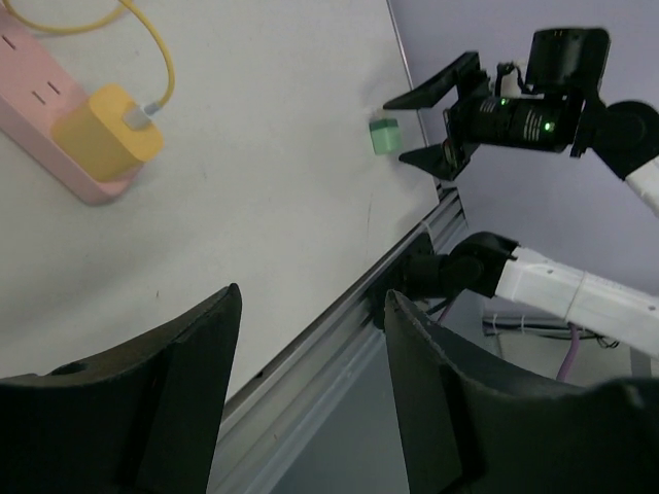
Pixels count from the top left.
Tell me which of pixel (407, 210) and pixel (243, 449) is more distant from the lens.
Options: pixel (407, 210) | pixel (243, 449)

pixel (407, 210)

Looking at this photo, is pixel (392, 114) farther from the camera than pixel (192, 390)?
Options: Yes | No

Yes

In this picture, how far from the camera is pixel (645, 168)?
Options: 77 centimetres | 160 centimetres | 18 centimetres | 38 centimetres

38 centimetres

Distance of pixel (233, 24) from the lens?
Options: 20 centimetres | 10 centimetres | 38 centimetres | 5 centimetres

38 centimetres

